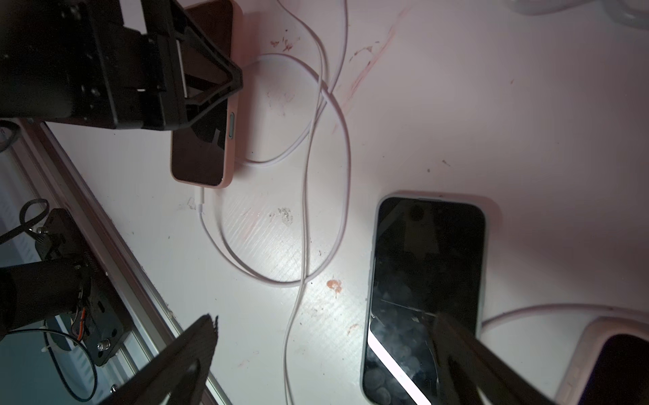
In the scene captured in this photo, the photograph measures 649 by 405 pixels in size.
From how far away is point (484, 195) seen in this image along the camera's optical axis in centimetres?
16.2

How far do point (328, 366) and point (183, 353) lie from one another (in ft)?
0.51

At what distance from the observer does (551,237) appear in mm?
149

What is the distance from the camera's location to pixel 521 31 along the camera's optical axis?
15.7 centimetres

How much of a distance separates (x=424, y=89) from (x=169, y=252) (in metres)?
0.29

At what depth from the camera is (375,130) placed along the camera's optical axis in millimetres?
187

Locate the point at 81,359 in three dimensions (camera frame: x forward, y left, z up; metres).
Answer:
(0.289, 0.304, -0.192)

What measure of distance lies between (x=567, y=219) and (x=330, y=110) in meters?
0.18

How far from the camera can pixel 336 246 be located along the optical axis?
0.19 meters

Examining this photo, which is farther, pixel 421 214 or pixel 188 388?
pixel 421 214

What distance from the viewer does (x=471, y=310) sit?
0.15m

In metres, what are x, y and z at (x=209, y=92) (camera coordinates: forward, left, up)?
(0.159, 0.077, 0.069)

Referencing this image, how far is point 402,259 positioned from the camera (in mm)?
167

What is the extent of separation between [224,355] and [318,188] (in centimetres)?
18.3

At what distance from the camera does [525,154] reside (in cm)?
15.5

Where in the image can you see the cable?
(350,161)

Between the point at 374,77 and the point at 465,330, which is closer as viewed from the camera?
the point at 465,330

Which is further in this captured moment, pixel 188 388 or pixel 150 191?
pixel 150 191
